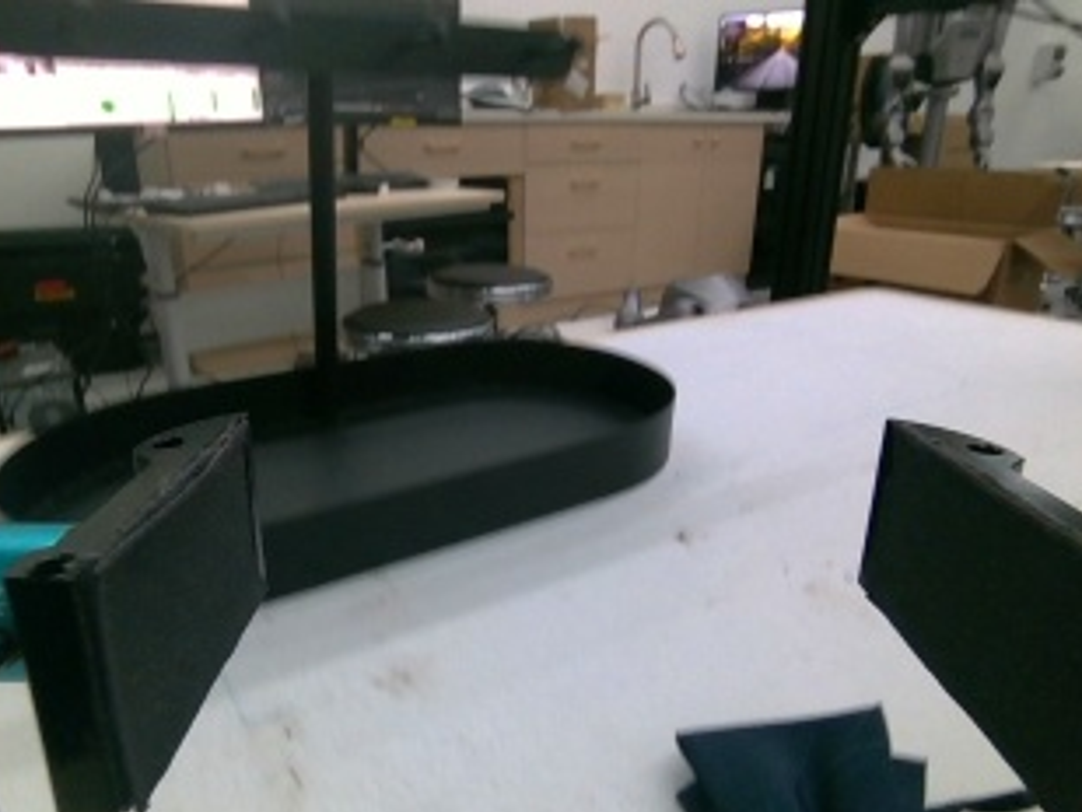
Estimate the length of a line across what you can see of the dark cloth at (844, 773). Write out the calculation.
Physical size: about 4.9 cm
Endpoints: (695, 773), (926, 773)
Size in the image = 926 - 695 = 231 px
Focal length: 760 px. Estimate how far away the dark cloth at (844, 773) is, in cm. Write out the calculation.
Depth = focal length * physical size / size in the image = 760 * 4.9 / 231 = 16.1 cm
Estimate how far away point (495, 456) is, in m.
0.363
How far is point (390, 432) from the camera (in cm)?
39.3
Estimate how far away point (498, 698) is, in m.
0.213
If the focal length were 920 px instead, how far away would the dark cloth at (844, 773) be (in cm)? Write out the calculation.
Depth = focal length * physical size / size in the image = 920 * 4.9 / 231 = 19.5 cm
